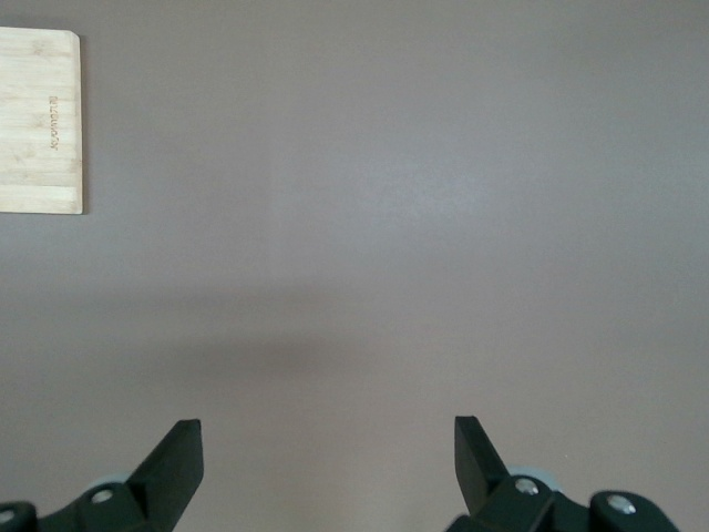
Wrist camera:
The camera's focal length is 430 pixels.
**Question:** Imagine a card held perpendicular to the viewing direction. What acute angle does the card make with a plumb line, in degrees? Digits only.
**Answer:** 85

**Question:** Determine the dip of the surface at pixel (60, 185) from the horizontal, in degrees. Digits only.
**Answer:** 3

